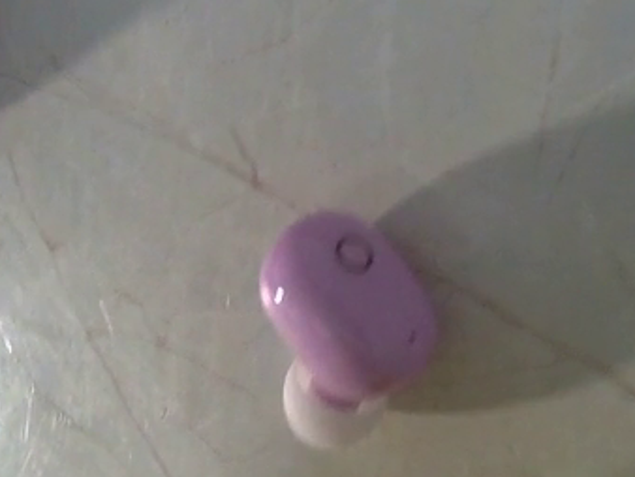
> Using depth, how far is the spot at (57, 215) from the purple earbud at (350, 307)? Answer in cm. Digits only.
5.7
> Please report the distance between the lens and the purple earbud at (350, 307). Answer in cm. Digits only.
7.5
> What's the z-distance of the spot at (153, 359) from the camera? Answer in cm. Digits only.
10.7
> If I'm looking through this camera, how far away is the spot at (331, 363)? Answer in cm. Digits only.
7.7
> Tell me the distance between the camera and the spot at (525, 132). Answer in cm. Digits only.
7.8
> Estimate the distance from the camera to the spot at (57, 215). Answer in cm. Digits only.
11.2
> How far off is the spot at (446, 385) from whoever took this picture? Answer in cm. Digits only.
8.5
